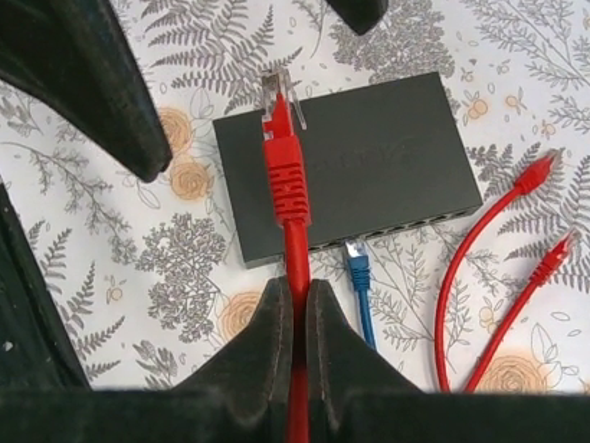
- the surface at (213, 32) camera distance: 42 centimeters
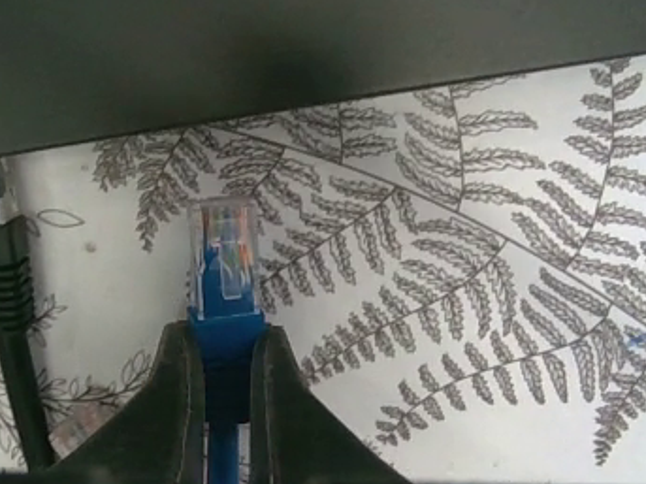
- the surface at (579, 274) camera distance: 15 centimeters
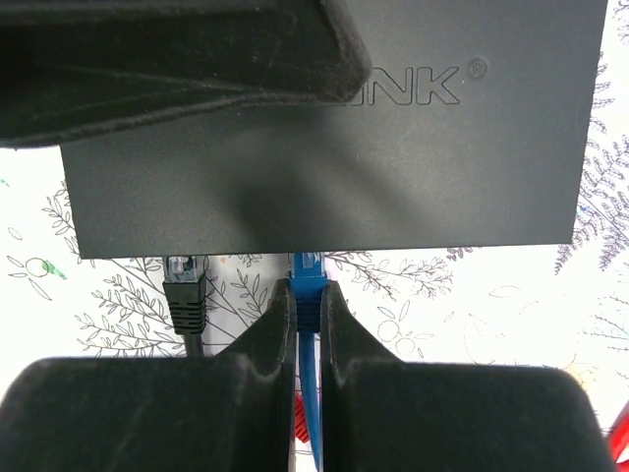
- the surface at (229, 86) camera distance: 7 centimeters
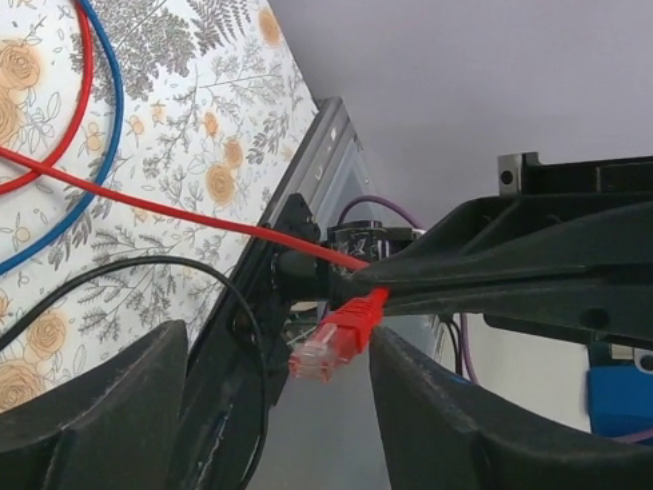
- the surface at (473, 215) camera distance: 23 centimeters
